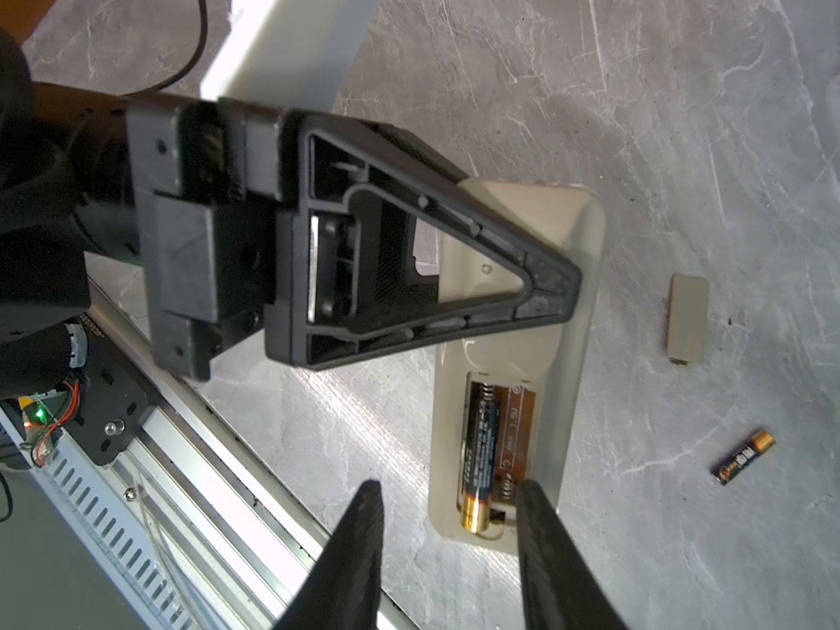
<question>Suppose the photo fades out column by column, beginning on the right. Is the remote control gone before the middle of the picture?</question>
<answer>yes</answer>
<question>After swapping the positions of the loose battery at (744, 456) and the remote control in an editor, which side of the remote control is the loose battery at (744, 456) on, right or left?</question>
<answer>left</answer>
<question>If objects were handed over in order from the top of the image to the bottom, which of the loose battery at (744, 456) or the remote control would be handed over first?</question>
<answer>the remote control</answer>
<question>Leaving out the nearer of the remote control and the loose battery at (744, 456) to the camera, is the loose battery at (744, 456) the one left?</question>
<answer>yes</answer>
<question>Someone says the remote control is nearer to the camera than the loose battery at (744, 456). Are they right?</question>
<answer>yes</answer>
